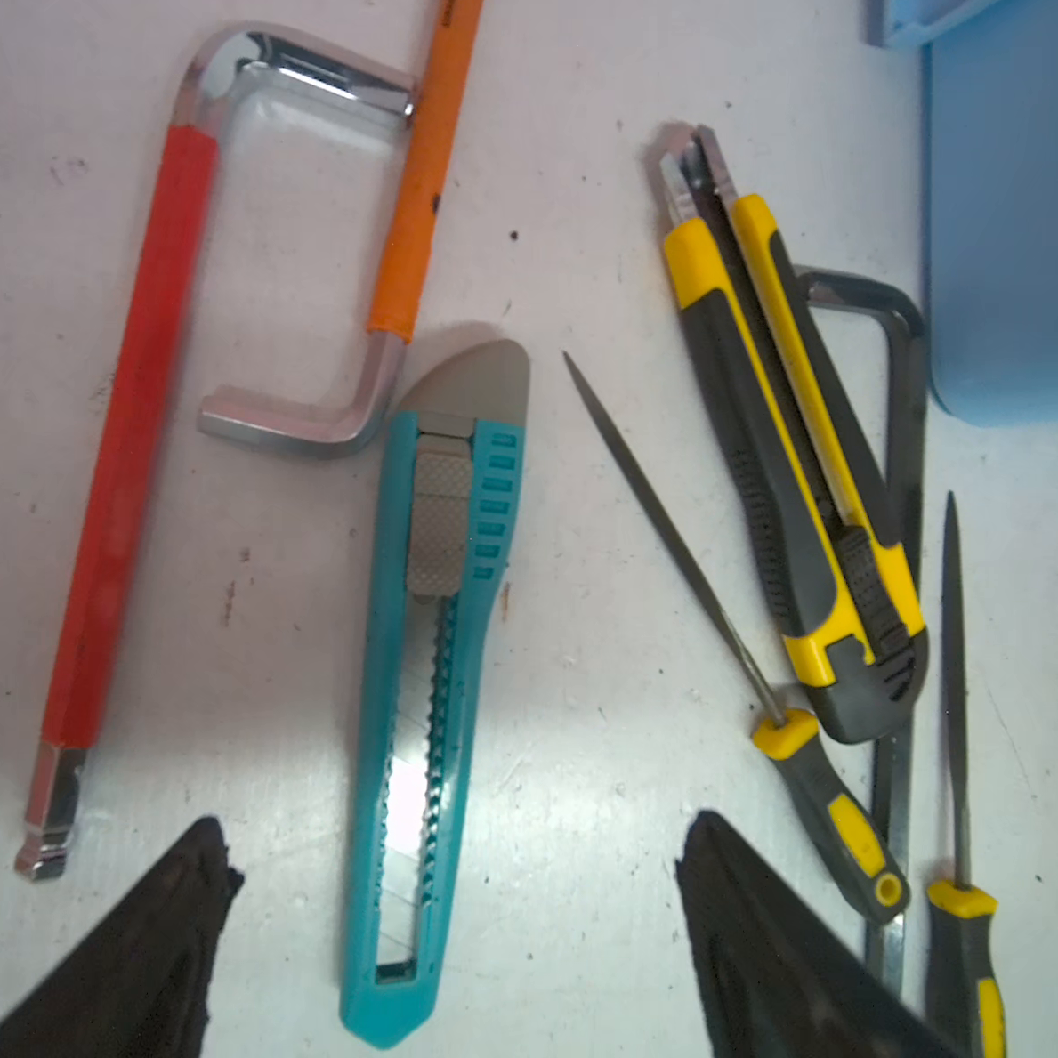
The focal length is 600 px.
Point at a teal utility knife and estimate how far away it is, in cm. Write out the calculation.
Position in the image: (458, 425)
Opposite edges: (363, 682), (477, 698)
Apparent span = sqrt((477 - 363)^2 + (698 - 682)^2) = 115 px
Physical span: about 2.8 cm
Distance from the camera = focal length * physical span / apparent span = 600 * 2.8 / 115 = 14.6 cm
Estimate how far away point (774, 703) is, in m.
0.166
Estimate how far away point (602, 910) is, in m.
0.164
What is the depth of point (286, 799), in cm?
14.5
